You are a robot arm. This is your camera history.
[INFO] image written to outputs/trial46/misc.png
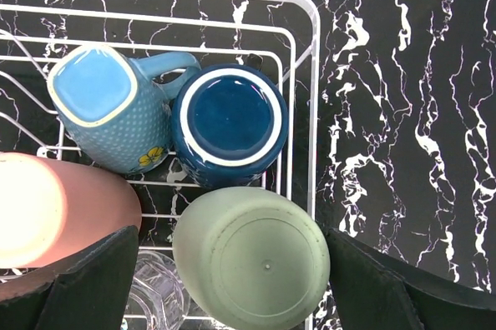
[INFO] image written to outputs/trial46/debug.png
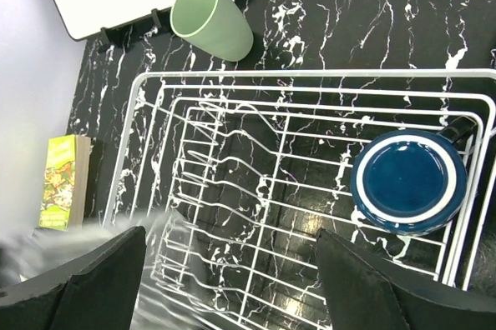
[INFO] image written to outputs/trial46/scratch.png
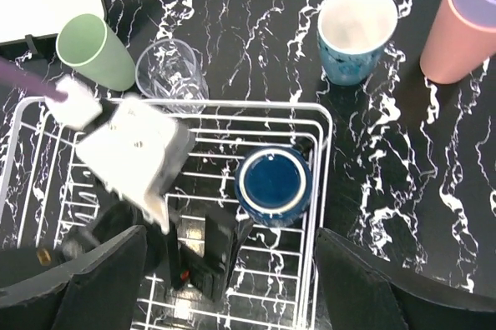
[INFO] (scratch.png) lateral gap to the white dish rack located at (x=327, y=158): right by 118 mm
